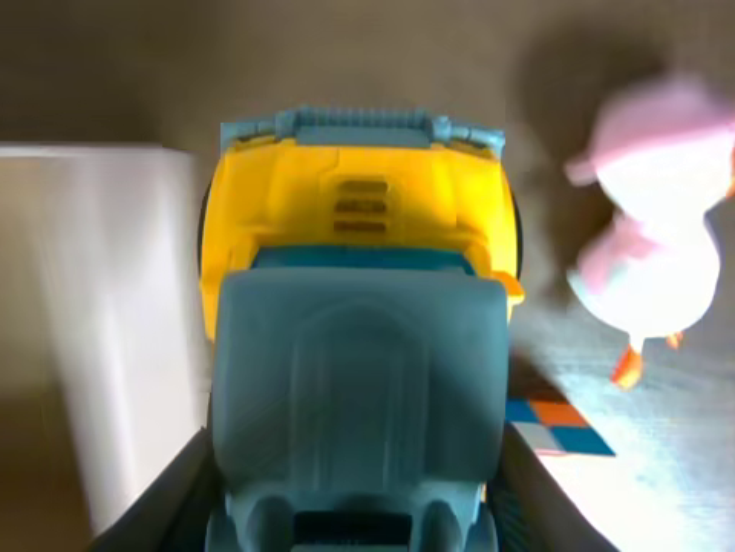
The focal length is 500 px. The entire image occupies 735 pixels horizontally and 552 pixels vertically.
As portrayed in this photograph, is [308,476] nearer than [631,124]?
Yes

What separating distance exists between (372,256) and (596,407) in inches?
9.36

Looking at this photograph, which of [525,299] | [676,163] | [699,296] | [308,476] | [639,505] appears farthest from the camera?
[639,505]

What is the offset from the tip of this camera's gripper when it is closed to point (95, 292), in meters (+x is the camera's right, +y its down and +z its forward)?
(-0.078, -0.029, 0.055)

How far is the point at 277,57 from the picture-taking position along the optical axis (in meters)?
0.22

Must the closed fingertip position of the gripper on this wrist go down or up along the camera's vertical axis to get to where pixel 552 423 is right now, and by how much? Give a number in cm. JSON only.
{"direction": "down", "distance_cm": 3.7}

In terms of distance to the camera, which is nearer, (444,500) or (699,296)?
(444,500)

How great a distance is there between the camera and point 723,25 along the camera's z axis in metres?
0.23

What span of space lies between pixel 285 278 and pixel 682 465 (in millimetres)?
302

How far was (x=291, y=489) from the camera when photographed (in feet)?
0.22

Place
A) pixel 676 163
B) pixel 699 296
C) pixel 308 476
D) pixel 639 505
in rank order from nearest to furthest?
pixel 308 476, pixel 676 163, pixel 699 296, pixel 639 505

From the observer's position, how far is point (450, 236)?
3.32 inches

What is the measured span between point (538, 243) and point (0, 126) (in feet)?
0.88

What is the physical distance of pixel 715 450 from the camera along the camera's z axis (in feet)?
0.93

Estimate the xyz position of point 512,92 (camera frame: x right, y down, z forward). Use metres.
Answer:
(0.066, -0.084, 0.233)

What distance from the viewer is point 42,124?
0.746ft

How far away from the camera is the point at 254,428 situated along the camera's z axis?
67 mm

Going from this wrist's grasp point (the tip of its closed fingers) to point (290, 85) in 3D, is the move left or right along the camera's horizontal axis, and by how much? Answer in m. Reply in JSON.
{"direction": "left", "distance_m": 0.029}

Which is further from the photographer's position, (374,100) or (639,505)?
(639,505)

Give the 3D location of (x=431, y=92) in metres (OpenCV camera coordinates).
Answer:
(0.029, -0.084, 0.231)

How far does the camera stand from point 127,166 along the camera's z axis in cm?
18.3

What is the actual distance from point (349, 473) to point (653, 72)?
0.24m

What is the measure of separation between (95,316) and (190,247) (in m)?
0.10

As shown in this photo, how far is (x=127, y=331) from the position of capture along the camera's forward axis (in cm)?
16.8

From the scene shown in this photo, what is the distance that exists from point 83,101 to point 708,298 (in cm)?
29.3

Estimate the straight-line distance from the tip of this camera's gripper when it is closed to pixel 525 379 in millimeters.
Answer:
197

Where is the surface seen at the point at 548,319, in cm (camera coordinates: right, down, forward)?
(9.2, 2.2, 26.1)
